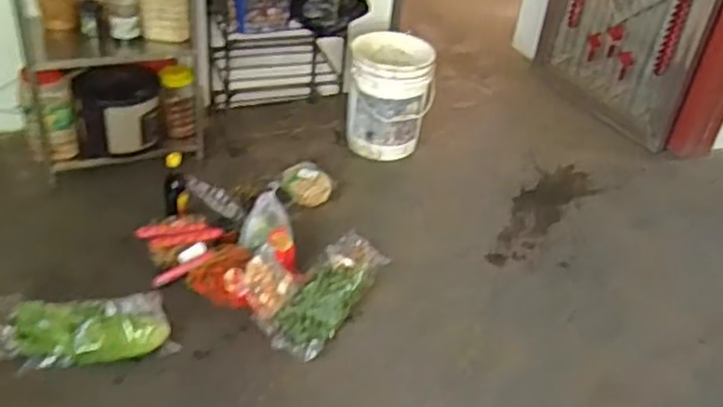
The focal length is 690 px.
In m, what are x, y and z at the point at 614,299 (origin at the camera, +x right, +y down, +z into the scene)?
(0.756, 0.287, 2.056)

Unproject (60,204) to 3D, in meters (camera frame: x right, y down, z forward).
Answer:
(-0.891, 0.004, 2.063)

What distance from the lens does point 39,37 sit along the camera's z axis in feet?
7.064

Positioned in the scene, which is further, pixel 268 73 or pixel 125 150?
pixel 268 73

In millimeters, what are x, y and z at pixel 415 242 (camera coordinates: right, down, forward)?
(167, 121, 2120)

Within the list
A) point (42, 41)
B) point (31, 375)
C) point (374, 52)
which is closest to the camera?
point (31, 375)

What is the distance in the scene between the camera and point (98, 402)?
159.6 centimetres

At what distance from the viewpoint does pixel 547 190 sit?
2.434 meters

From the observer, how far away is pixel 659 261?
2150mm

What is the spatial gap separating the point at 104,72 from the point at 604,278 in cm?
167.1

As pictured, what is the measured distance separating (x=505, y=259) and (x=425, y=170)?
17.61 inches

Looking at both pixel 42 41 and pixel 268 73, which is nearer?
pixel 42 41

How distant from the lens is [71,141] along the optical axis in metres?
2.124

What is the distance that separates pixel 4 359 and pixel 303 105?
126.3 centimetres

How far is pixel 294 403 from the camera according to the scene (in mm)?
1603

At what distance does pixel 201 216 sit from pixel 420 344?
28.99 inches

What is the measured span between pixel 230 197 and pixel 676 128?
1733 millimetres

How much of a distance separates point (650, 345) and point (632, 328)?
67 mm

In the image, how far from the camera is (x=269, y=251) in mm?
1889

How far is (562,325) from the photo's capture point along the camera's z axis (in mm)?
1923

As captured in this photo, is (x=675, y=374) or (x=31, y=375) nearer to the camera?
(x=31, y=375)

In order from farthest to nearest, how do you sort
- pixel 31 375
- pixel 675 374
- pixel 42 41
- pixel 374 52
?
1. pixel 374 52
2. pixel 42 41
3. pixel 675 374
4. pixel 31 375

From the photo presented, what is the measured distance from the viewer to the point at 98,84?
217.3cm
